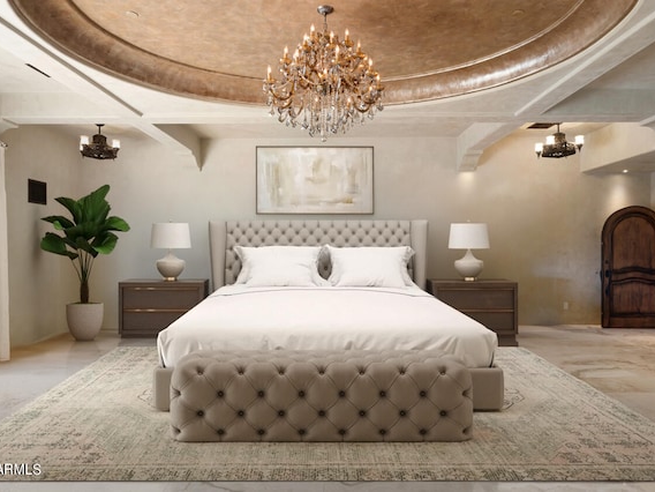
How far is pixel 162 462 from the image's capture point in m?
2.63

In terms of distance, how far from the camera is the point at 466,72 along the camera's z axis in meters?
4.27

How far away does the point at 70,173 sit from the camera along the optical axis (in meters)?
6.54

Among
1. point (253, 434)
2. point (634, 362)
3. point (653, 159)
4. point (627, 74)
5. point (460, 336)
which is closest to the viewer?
point (253, 434)

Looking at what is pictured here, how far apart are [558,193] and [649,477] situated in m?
4.98

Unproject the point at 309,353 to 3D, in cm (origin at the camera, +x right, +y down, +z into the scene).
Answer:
(-10, 62, 309)

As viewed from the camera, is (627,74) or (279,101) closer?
(279,101)

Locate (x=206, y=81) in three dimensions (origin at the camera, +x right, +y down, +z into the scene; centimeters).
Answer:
(-101, -137, 449)

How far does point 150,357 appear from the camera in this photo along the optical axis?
5.05 meters

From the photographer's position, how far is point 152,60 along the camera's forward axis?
4.05 meters

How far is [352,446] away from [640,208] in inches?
230

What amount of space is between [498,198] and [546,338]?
71.6 inches

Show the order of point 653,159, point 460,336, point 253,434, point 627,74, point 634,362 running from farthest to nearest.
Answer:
point 653,159 → point 634,362 → point 627,74 → point 460,336 → point 253,434

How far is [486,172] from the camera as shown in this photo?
6.73 meters

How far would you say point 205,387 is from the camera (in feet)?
9.43

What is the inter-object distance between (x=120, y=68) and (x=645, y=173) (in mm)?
6554

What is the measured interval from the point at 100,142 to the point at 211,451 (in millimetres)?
4104

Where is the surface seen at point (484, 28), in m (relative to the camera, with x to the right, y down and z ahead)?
(1.00, -1.39, 3.43)

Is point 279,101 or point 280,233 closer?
point 279,101

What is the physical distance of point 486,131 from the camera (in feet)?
18.2

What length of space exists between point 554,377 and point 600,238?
337 centimetres

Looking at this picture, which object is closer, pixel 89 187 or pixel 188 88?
pixel 188 88

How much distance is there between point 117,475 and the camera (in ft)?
8.15
